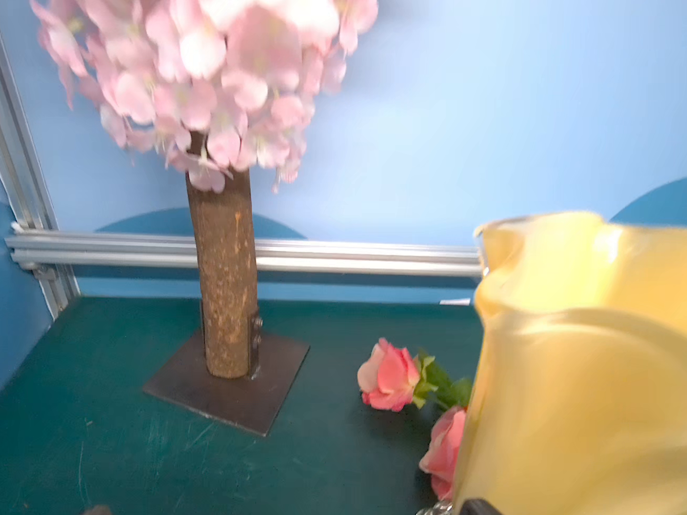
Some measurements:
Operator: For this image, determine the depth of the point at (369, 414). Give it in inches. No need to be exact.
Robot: 13
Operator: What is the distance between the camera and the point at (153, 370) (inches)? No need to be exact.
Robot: 13
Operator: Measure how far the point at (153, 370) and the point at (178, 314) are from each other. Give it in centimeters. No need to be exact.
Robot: 9
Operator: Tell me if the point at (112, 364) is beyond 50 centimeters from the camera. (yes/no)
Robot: no
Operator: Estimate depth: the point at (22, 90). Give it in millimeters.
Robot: 362
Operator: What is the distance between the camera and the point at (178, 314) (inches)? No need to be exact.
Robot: 16
